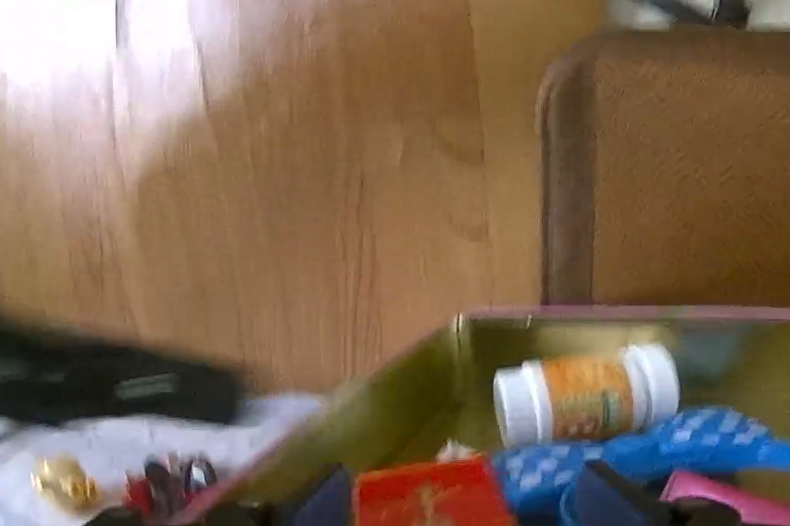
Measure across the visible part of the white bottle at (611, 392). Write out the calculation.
Physical span ~ 10.9 cm
Edges: (496, 410), (678, 382)
Span in pixels = sqrt((678 - 496)**2 + (410 - 382)**2) = 184 px
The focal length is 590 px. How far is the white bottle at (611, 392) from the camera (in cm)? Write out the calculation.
Depth = focal length * physical span / span in pixels = 590 * 10.9 / 184 = 35.0 cm
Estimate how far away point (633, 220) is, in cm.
36.6
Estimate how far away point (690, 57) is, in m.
0.320
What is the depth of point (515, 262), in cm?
40.1
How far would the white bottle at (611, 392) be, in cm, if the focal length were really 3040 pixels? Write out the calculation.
Depth = focal length * physical span / span in pixels = 3040 * 10.9 / 184 = 180.1 cm
